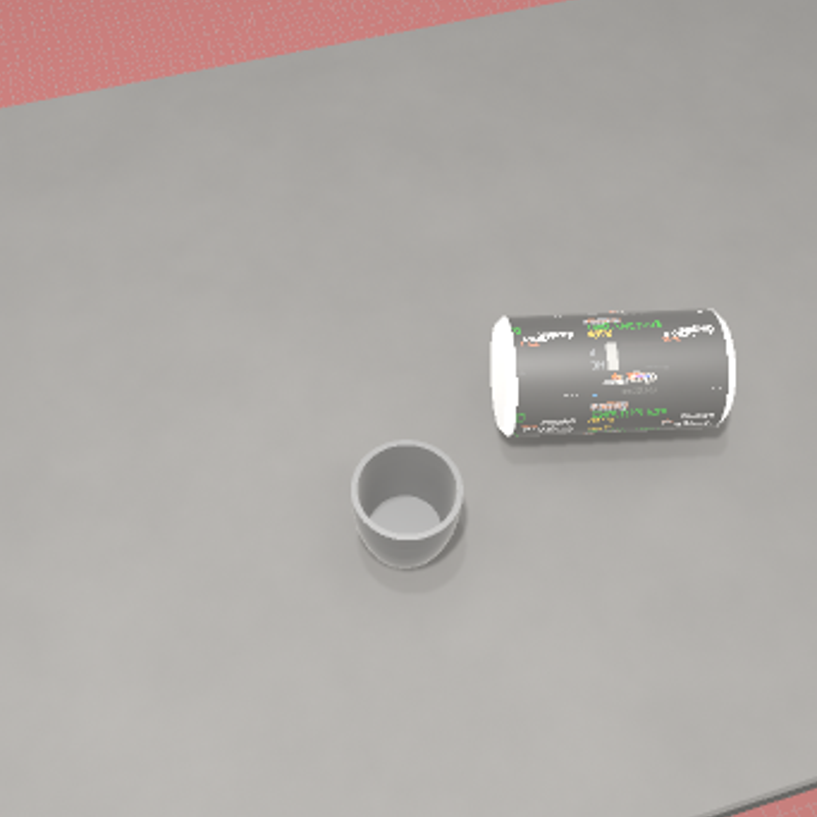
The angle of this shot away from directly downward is 31 degrees.
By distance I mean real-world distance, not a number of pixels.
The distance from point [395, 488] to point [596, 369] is 124 mm.
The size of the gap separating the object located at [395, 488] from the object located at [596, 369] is 44 mm.
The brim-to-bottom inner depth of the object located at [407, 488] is 46 mm.
